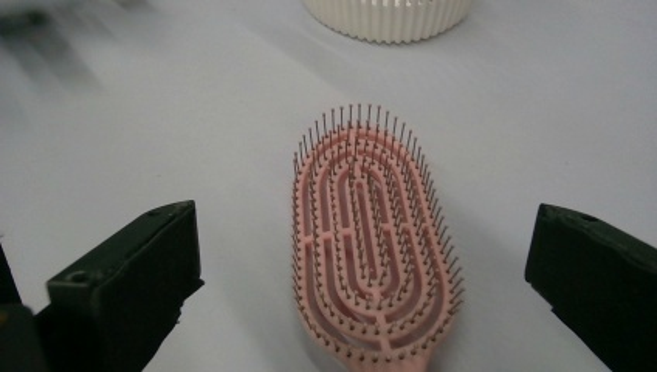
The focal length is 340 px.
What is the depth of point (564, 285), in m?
0.078
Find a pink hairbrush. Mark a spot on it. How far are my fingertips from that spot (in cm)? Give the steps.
Where the fingertips would meet: at (354, 205), depth ≈ 11.2 cm
Pink hairbrush: at (371, 248), depth ≈ 15.9 cm
Forward = object depth - fingertip depth = 15.9 - 11.2 = 4.7 cm
Right of the fingertips ≈ 1.1 cm
Down from the fingertips ≈ 2.3 cm
Distance = √(forward² + right² + down²) = √(4.7² + 1.1² + 2.3²) = 5.3 cm
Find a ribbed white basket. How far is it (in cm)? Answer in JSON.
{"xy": [385, 16], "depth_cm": 23.4}
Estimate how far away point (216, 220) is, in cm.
18.2
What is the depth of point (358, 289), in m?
0.143
